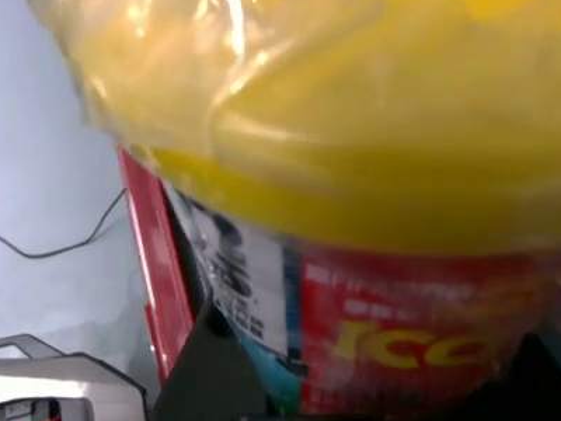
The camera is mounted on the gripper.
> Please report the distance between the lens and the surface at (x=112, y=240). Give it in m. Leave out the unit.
1.212
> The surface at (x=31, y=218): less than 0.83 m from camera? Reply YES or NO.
NO
